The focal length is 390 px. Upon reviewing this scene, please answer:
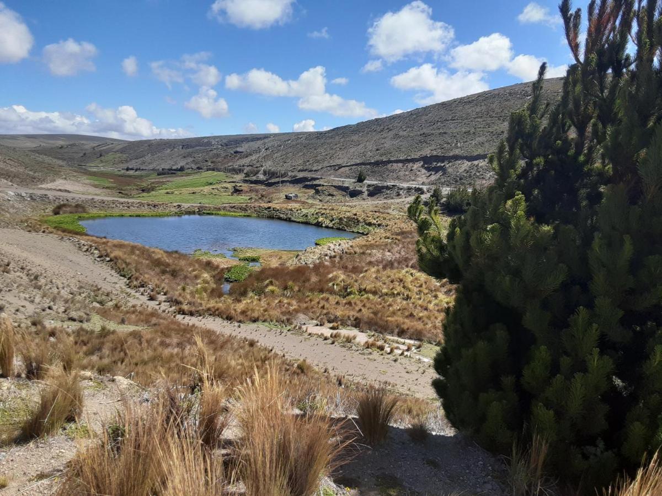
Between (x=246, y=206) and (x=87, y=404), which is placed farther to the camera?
(x=246, y=206)

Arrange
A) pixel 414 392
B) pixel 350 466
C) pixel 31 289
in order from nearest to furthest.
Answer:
pixel 350 466 < pixel 414 392 < pixel 31 289

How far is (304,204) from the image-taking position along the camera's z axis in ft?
230

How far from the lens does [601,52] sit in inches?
216

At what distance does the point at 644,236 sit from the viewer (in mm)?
3912

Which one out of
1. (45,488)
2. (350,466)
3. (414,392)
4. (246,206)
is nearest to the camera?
(45,488)

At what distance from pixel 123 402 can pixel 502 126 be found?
8555 cm

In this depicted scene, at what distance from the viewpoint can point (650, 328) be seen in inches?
152

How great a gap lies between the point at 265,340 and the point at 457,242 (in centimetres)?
979

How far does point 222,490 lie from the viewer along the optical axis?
2691 millimetres

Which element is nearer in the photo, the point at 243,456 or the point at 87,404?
the point at 243,456

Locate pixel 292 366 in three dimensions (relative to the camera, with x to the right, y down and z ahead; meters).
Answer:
(-0.96, 2.97, 9.73)

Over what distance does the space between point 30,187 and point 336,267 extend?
68.2 metres

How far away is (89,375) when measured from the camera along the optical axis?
5.71 metres

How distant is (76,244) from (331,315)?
2151 cm

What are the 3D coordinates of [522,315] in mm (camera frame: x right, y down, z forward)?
(2302, 814, 4672)

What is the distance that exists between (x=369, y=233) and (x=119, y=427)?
136 feet

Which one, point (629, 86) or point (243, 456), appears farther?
point (629, 86)

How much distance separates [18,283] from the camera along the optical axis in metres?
13.9

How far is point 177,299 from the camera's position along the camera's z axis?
18.6 meters

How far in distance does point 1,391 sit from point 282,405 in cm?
348

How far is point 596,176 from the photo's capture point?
213 inches

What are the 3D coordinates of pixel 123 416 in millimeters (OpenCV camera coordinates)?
(-1796, 1466, 3363)
